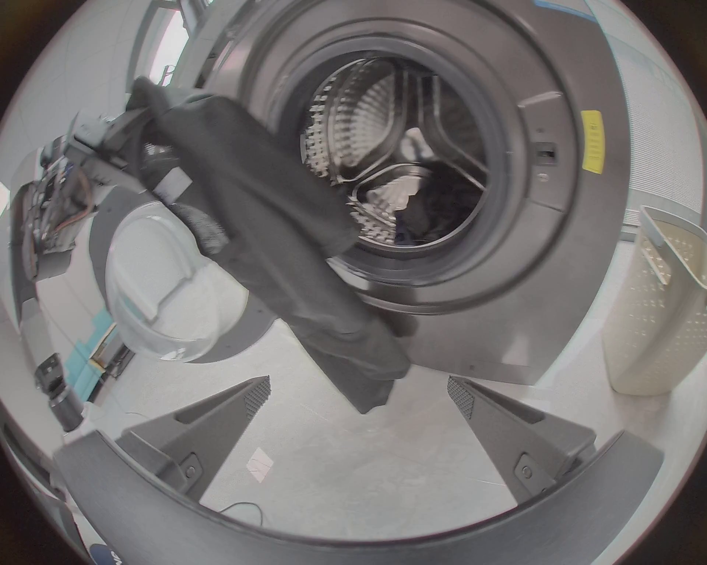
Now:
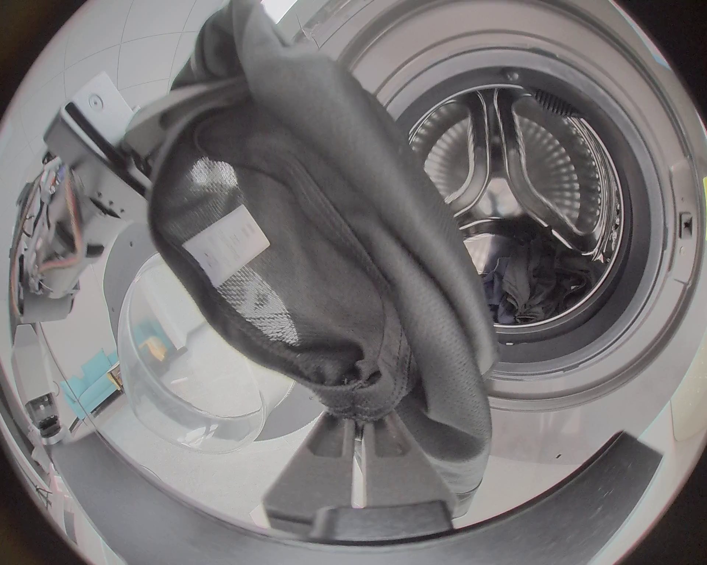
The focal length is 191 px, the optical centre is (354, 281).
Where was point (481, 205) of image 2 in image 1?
[403, 151]
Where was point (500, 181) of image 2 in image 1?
[416, 131]
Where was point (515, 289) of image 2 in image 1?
[413, 219]
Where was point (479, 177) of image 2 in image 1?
[397, 127]
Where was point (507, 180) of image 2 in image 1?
[421, 129]
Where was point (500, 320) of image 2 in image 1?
[406, 246]
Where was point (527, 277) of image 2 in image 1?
[425, 210]
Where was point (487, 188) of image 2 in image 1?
[406, 137]
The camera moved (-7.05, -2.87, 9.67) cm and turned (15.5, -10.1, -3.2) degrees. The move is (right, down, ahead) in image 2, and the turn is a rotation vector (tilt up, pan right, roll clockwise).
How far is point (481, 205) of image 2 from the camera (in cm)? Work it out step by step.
Match in image 1: (403, 151)
Lens distortion: too large to triangulate
Estimated depth ~ 34.3 cm
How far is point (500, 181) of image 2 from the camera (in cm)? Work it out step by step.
Match in image 1: (416, 131)
Lens distortion: too large to triangulate
Estimated depth ~ 29.3 cm
